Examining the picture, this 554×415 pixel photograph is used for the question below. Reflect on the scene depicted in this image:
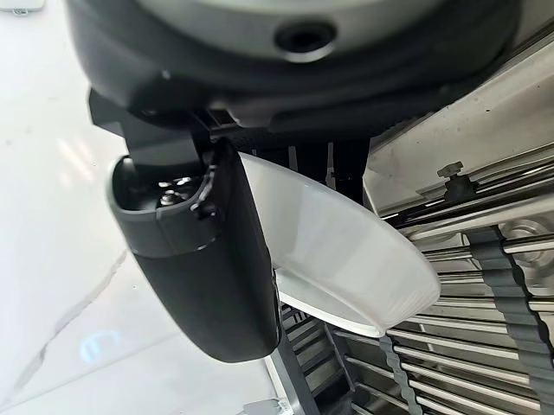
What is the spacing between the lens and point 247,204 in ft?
0.218

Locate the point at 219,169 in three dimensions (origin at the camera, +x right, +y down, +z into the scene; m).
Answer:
(-0.013, -0.011, 0.058)

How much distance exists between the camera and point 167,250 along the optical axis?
0.055m

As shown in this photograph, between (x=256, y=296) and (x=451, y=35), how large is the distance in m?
0.066

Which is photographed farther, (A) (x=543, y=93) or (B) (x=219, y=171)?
(A) (x=543, y=93)

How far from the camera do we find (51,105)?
0.374 meters

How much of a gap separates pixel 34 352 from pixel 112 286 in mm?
111

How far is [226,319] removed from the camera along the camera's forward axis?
0.224ft

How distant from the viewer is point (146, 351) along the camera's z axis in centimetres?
35.4

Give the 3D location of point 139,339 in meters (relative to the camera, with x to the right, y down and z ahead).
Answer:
(-0.185, 0.166, 0.354)

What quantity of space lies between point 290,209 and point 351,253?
30 mm

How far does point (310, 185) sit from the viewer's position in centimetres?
9.7

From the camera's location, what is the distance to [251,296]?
0.067 m

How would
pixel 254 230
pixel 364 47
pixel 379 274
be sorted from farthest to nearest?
pixel 379 274, pixel 254 230, pixel 364 47

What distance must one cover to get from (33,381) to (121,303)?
12.6 cm

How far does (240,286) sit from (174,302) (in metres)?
0.016

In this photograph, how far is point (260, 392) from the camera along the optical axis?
38.5 centimetres

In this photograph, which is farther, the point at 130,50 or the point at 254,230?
the point at 254,230

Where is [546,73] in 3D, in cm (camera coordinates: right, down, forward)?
(11.7, -6.2, 11.0)

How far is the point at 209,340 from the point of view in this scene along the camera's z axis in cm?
7.3

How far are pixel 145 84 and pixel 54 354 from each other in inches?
16.66

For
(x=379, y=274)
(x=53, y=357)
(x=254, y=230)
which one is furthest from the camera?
(x=53, y=357)

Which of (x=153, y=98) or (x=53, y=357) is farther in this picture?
(x=53, y=357)
